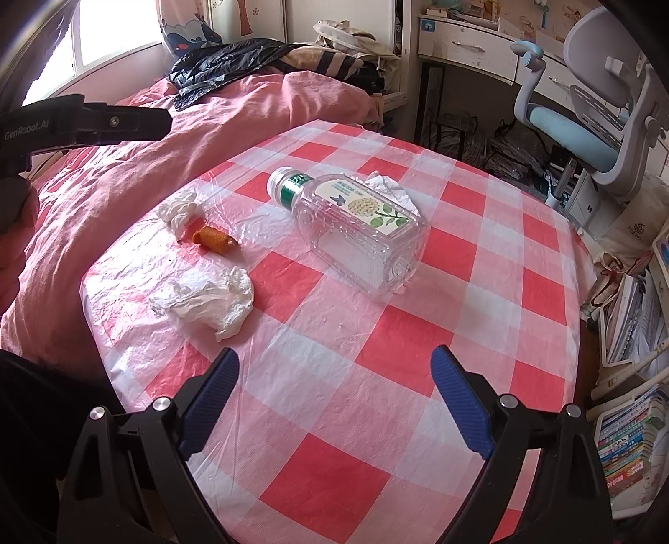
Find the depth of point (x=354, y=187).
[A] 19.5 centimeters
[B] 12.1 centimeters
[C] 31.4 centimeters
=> A
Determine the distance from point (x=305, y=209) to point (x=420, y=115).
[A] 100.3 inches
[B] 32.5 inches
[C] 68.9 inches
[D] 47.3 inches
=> D
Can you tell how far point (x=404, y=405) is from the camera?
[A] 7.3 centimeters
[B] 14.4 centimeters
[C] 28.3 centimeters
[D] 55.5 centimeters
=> B
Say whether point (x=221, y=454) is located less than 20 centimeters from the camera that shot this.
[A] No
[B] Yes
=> B
